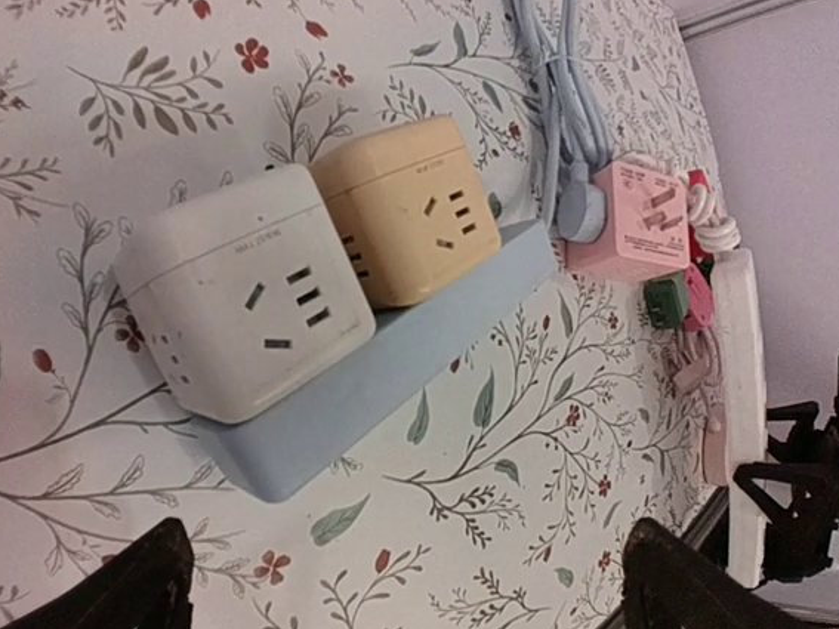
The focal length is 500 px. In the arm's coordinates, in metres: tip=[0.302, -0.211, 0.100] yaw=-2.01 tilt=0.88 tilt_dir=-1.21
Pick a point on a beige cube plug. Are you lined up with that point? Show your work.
Beige cube plug: pixel (403, 191)
Going straight down, the gripper lands at: (290, 504)
Gap right in the picture ≈ 0.035 m
Gap up in the picture ≈ 0.097 m
Picture right, in the arm's axes = (cos(yaw), sin(yaw)) = (cos(-2.01), sin(-2.01)) = (-0.425, -0.905)
Picture up, in the arm's axes = (-sin(yaw), cos(yaw)) = (0.905, -0.425)
Move = gap right × picture right + gap up × picture up = 0.035 × (-0.425, -0.905) + 0.097 × (0.905, -0.425) = (0.073, -0.073) m
Goal = tip + move = (0.302, -0.211) + (0.073, -0.073) = (0.375, -0.284) m
Length of the move = √(0.073² + (-0.073)²) = 0.103 m
Lined up (within 0.02 m)? 0.103 ≥ 0.02, so no
